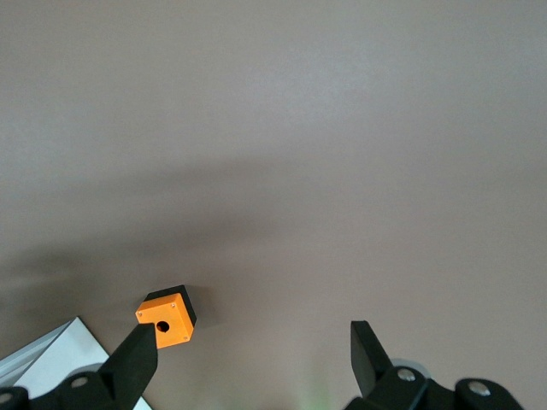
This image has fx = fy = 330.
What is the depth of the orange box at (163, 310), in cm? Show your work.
Actual span: about 9.6 cm
Endpoints: (157, 291), (175, 343)
Span in pixels = sqrt((175 - 157)^2 + (343 - 291)^2) = 55 px
Depth = focal length * actual span / span in pixels = 330 * 9.6 / 55 = 57.6 cm
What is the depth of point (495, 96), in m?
0.54
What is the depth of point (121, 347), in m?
0.14
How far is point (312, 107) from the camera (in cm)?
53.6
